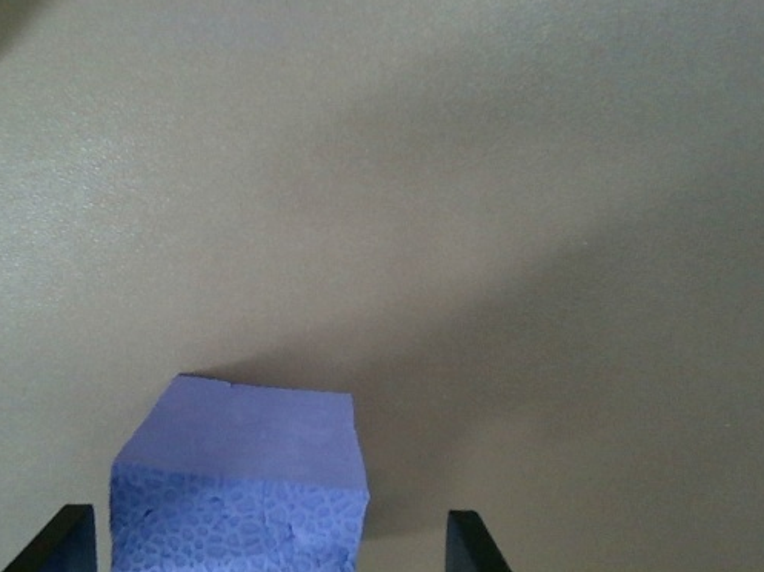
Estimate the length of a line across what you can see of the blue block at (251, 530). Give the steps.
True size ≈ 5.8 cm
Edge pixels: (111, 517), (358, 541)
Size in the image = √((358 − 111)² + (541 − 517)²) = 248 px
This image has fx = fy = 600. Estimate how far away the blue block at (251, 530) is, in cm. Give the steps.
Distance = focal length × true size / size in the image = 600 × 5.8 / 248 = 14.0 cm
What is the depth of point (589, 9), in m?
0.166
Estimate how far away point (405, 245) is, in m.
0.185
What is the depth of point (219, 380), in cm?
19.7
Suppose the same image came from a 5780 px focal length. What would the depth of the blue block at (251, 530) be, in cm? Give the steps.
Distance = focal length × true size / size in the image = 5780 × 5.8 / 248 = 135.2 cm
